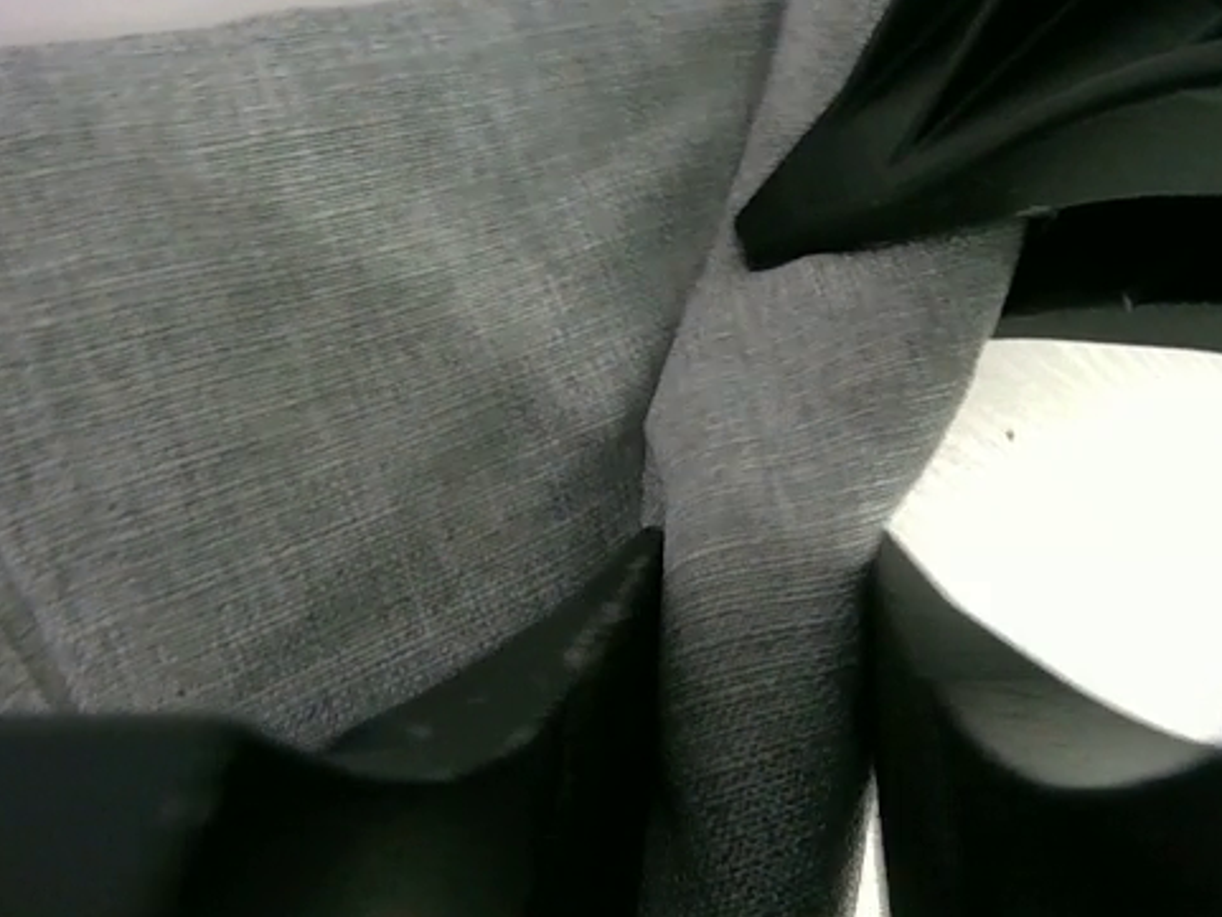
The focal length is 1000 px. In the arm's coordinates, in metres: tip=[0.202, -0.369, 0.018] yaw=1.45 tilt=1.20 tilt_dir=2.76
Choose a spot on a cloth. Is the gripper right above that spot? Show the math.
Cloth: at (760, 674)
Going straight down, the gripper lands at: (749, 548)
Gap right in the picture ≈ -0.011 m
Gap up in the picture ≈ -0.017 m
Picture right, in the arm's axes = (cos(yaw), sin(yaw)) = (cos(1.45), sin(1.45)) = (0.121, 0.993)
Picture up, in the arm's axes = (-sin(yaw), cos(yaw)) = (-0.993, 0.121)
Move = gap right × picture right + gap up × picture up = -0.011 × (0.121, 0.993) + (-0.017) × (-0.993, 0.121) = (0.016, -0.013) m
Goal = tip + move = (0.202, -0.369) + (0.016, -0.013) = (0.218, -0.382) m
Distance to move = √(0.016² + (-0.013)²) = 0.021 m
Lined up (within 0.02 m)? 0.021 ≥ 0.02, so no
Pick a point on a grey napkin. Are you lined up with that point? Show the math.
Grey napkin: at (316, 316)
Going straight down, the gripper lands at: (749, 548)
Gap right in the picture ≈ -0.061 m
Gap up in the picture ≈ 0.029 m
Picture right, in the arm's axes = (cos(yaw), sin(yaw)) = (cos(1.45), sin(1.45)) = (0.121, 0.993)
Picture up, in the arm's axes = (-sin(yaw), cos(yaw)) = (-0.993, 0.121)
Move = gap right × picture right + gap up × picture up = -0.061 × (0.121, 0.993) + 0.029 × (-0.993, 0.121) = (-0.036, -0.057) m
Goal = tip + move = (0.202, -0.369) + (-0.036, -0.057) = (0.166, -0.426) m
Distance to move = √((-0.036)² + (-0.057)²) = 0.067 m
Lined up (within 0.02 m)? 0.067 ≥ 0.02, so no
